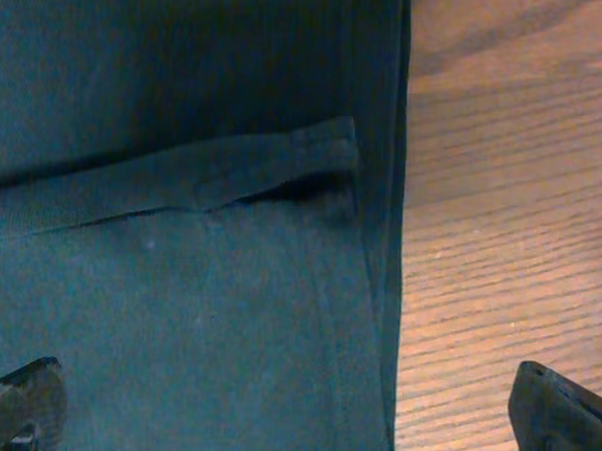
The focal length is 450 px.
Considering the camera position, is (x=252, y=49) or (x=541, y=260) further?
(x=541, y=260)

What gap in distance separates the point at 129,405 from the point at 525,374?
0.415 feet

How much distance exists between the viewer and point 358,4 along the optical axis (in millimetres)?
144

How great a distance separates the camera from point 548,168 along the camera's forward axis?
0.160 m

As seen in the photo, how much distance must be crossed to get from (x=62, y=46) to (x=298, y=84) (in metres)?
0.073

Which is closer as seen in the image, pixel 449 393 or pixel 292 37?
pixel 292 37

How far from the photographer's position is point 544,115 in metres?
0.157

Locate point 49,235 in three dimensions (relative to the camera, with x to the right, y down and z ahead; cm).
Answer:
(-8.1, 0.3, 14.3)

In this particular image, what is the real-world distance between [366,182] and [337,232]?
0.019 metres

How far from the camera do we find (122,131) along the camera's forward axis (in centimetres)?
14.1

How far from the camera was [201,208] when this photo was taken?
0.148 meters

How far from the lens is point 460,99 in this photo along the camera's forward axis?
15.3cm

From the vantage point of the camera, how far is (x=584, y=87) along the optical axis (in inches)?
6.19

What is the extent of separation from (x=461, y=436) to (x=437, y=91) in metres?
0.128

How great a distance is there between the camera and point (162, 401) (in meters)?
0.156

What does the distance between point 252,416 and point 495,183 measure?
119 millimetres

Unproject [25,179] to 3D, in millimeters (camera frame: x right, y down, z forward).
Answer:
(-87, -15, 140)

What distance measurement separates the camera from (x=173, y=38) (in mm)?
138

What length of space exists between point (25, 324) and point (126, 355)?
0.112 ft

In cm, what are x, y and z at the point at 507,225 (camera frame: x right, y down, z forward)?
(7.3, 0.0, 16.2)

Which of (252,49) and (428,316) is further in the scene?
(428,316)
